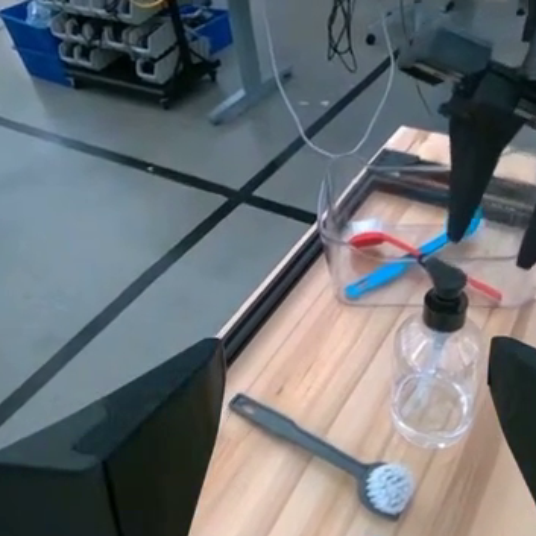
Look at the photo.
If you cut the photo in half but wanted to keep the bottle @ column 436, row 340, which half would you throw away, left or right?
left
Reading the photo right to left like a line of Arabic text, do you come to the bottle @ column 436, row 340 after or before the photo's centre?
before
